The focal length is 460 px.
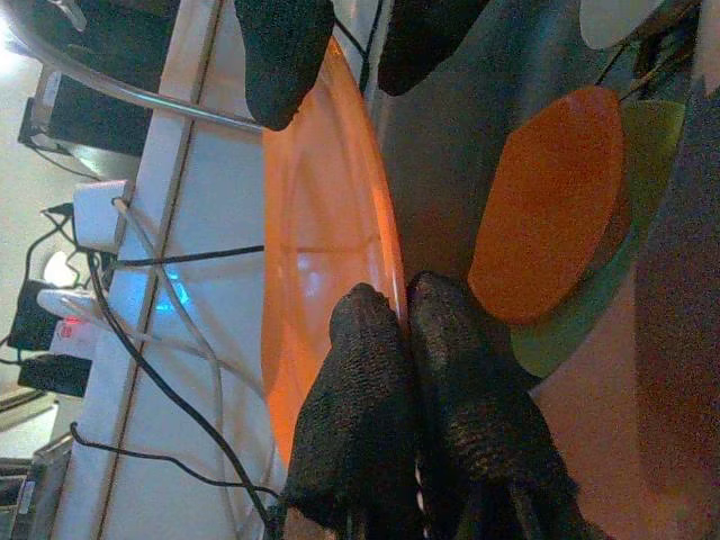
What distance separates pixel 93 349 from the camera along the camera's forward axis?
0.519 m

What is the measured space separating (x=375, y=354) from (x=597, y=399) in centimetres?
7.6

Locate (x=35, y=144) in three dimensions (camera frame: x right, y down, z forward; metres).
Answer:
(-0.475, -0.191, 0.647)

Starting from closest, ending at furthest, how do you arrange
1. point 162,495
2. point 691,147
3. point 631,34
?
point 691,147
point 631,34
point 162,495

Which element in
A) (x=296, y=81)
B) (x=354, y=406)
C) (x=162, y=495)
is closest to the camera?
(x=354, y=406)

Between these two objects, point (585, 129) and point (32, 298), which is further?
point (32, 298)

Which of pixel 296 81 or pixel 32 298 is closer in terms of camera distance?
pixel 296 81

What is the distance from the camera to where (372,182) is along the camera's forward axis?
10.0 cm

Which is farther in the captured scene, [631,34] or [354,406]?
[631,34]

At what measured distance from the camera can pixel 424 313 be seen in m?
0.080

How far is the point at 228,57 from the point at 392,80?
467mm

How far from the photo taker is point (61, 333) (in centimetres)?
51.3

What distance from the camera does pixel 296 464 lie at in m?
0.062

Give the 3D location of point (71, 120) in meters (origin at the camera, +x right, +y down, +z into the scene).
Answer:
(-0.366, -0.195, 0.559)

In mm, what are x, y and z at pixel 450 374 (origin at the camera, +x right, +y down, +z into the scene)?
(12, 14, 66)

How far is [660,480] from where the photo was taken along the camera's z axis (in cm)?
9.7

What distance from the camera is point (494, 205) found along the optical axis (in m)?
0.462

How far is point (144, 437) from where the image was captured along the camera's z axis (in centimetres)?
47.6

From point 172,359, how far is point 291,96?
1.406 ft

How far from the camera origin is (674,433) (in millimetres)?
97

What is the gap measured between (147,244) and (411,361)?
468 mm

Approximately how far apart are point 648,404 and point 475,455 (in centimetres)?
6.8

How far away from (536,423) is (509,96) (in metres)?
0.523
